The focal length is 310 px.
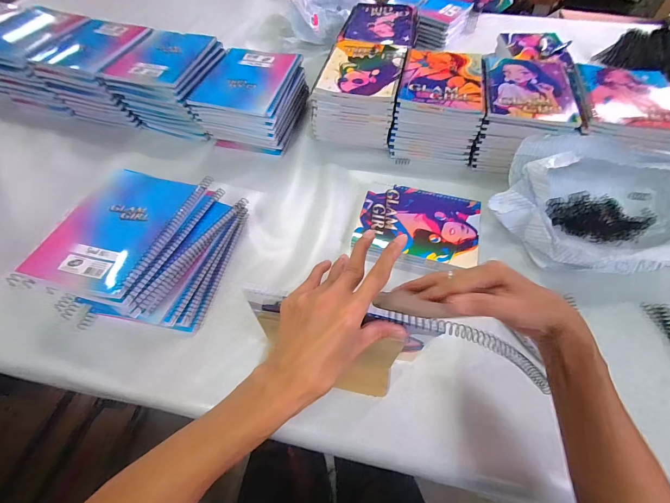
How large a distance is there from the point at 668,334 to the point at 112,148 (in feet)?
3.484

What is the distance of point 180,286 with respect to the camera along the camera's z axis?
17.23 inches

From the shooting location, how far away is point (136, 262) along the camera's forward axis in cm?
38.6

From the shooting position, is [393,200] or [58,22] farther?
[58,22]

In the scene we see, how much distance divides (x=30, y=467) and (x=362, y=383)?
2.611 ft

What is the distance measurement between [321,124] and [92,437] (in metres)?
0.954

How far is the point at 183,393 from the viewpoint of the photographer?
0.410 m

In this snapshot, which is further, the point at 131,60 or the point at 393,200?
the point at 131,60

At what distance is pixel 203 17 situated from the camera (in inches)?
42.72

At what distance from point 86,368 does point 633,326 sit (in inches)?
30.74

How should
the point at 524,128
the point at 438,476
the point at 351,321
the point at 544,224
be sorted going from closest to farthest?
the point at 351,321 < the point at 438,476 < the point at 544,224 < the point at 524,128

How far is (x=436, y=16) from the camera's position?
2.718 feet

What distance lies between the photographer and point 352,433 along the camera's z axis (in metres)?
0.380

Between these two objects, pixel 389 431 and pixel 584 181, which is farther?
pixel 584 181

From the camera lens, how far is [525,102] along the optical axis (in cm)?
55.1

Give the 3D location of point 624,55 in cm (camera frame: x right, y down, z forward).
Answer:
(78.9, -53.4, 84.3)

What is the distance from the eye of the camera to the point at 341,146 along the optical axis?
2.130ft

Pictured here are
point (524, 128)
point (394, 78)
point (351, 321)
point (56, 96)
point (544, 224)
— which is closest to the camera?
point (351, 321)

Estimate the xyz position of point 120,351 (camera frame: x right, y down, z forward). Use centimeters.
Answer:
(-30.3, 14.1, 43.7)

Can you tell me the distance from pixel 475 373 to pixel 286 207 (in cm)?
40.5

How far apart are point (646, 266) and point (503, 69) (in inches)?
17.17

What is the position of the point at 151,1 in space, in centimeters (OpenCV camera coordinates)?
(-67.6, -91.8, 113.9)

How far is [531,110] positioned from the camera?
0.537 m
